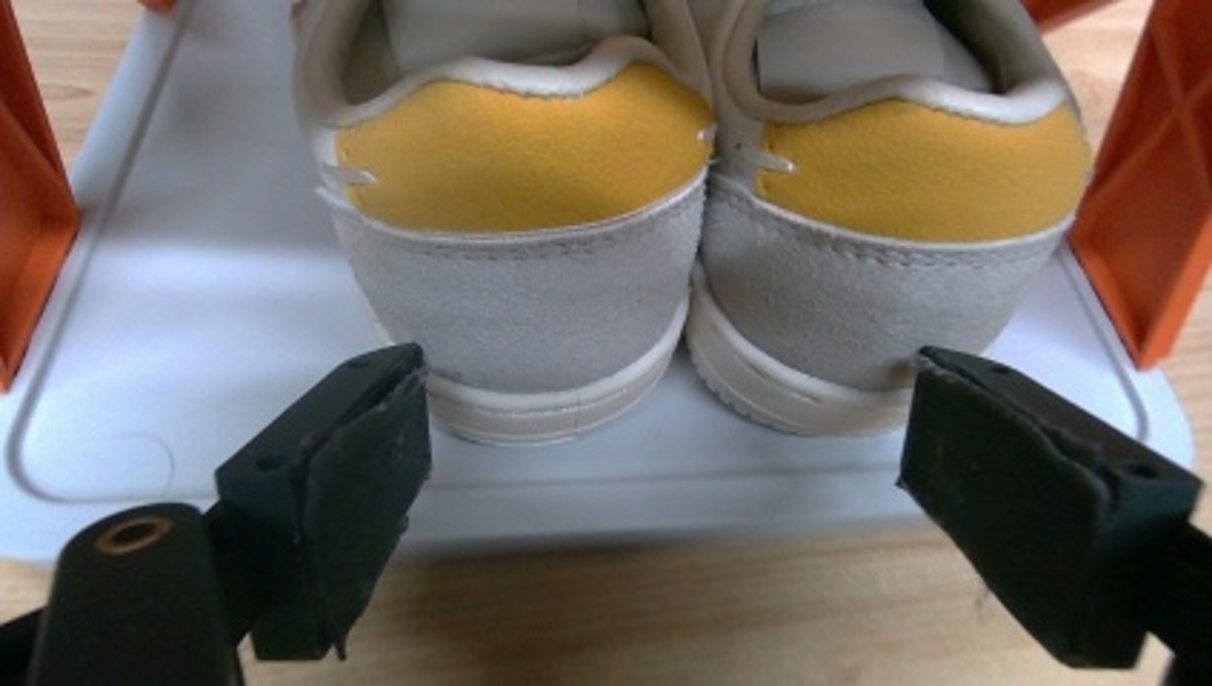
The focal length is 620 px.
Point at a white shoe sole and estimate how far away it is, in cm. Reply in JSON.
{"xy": [784, 398], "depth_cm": 9.7}
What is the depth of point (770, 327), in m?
0.090
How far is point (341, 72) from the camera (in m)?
0.077
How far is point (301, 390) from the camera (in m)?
0.121
